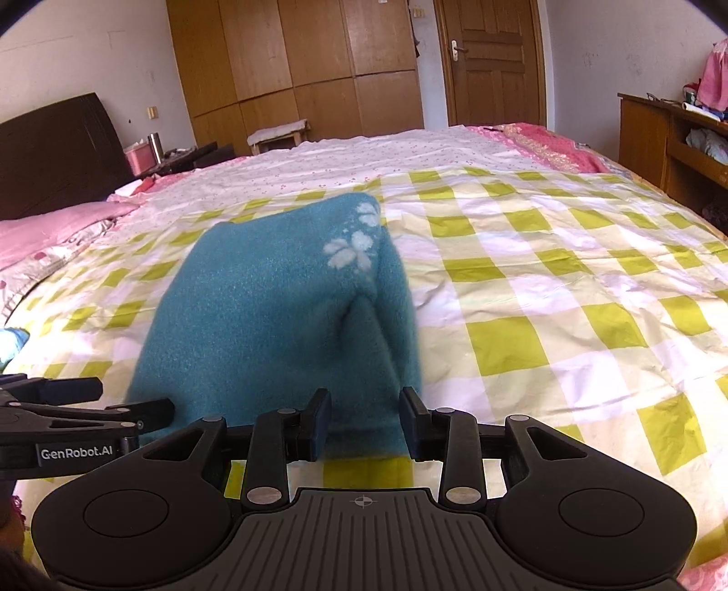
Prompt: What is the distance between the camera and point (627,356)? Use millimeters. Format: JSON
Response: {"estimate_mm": 215}

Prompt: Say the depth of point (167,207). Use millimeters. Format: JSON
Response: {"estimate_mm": 861}

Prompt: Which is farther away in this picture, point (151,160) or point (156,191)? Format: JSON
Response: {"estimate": "point (151,160)"}

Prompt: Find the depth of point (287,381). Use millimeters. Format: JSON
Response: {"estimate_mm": 191}

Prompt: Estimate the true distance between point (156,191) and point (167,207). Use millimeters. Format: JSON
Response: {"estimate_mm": 478}

